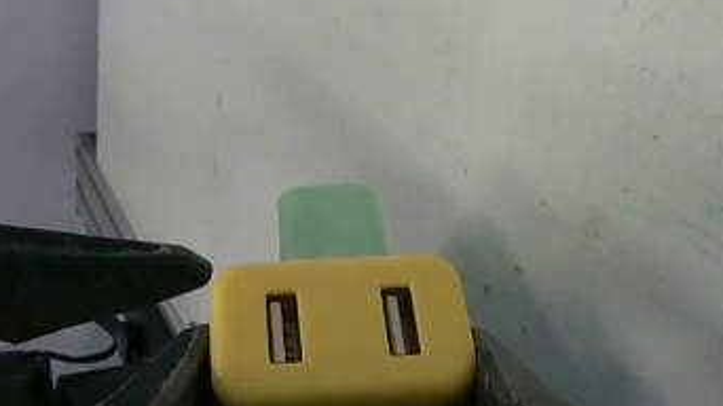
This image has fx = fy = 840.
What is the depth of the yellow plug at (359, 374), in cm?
12.6
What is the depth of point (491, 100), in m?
0.218
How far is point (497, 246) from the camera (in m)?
0.221
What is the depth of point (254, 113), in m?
0.362
